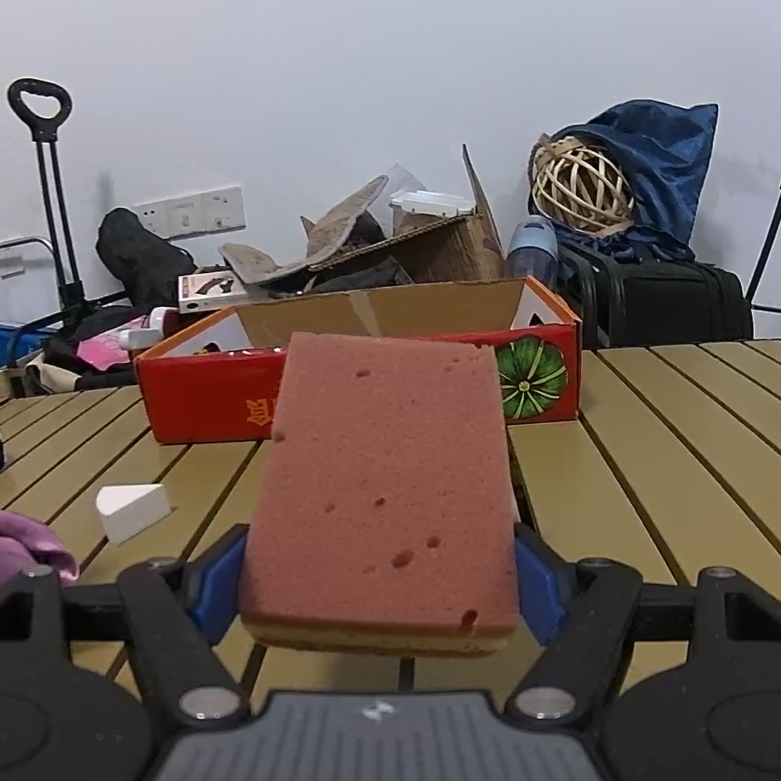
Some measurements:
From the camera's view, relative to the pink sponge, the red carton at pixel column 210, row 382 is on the left.
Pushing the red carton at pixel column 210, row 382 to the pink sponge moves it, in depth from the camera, closer
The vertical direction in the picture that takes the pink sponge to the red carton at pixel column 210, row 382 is up.
